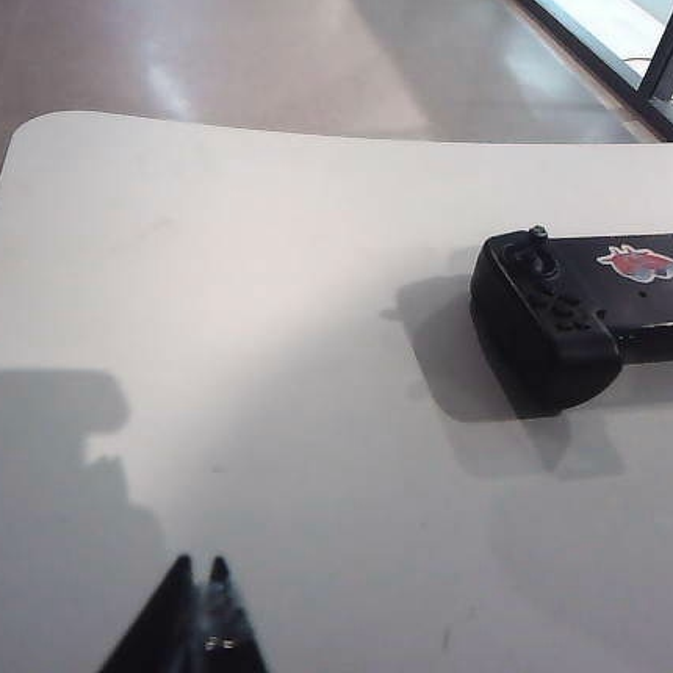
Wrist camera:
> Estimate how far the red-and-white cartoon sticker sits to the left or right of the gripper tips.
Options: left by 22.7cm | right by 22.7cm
right by 22.7cm
